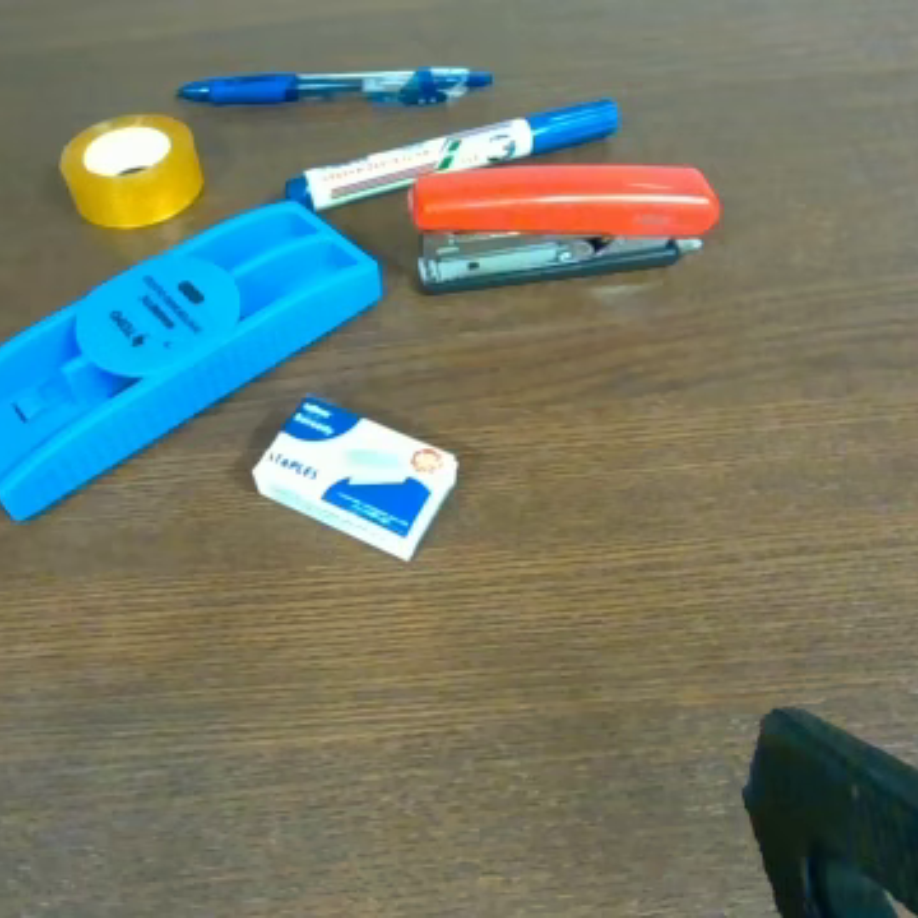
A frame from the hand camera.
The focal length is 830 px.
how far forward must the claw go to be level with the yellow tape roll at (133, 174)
0.267 m
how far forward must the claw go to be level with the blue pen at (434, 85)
0.332 m
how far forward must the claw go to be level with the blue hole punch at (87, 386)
0.169 m
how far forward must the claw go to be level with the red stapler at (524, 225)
0.209 m
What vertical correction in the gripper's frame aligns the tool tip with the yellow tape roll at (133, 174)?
0.031 m up
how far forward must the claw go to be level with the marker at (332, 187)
0.263 m
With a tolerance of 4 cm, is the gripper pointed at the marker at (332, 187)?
Yes
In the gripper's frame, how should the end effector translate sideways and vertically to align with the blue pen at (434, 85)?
0.034 m right / 0.061 m up
